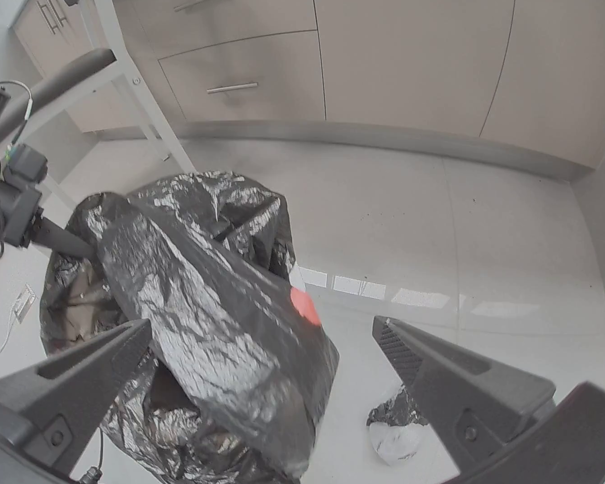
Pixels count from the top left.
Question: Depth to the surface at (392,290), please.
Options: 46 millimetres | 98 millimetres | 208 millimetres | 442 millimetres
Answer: 442 millimetres

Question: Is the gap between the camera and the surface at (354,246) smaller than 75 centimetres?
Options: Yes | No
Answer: Yes

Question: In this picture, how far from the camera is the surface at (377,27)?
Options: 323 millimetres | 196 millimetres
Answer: 323 millimetres

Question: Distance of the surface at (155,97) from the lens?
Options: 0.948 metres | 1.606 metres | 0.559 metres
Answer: 0.559 metres

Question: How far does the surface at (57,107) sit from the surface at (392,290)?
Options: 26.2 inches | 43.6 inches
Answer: 26.2 inches

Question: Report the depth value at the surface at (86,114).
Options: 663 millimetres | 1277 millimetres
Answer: 663 millimetres

